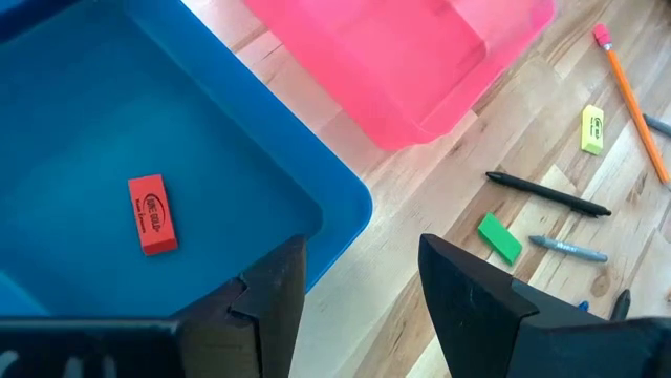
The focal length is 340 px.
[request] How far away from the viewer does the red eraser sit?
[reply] 21.9 cm
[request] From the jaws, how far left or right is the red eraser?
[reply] left 13.0 cm
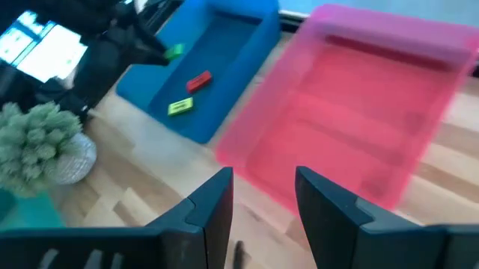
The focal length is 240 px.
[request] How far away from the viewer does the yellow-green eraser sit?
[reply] 42.2 cm
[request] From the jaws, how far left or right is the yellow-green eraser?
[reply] left 12.2 cm
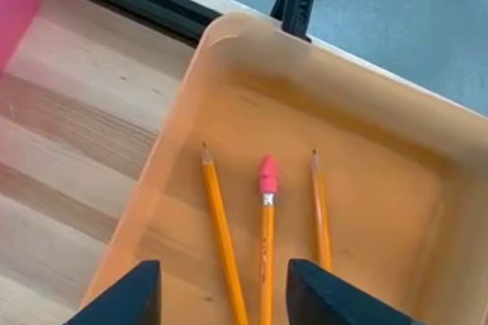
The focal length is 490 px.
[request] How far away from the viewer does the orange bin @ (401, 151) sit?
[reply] 31.7 cm
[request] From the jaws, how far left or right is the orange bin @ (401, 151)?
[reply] right 13.0 cm
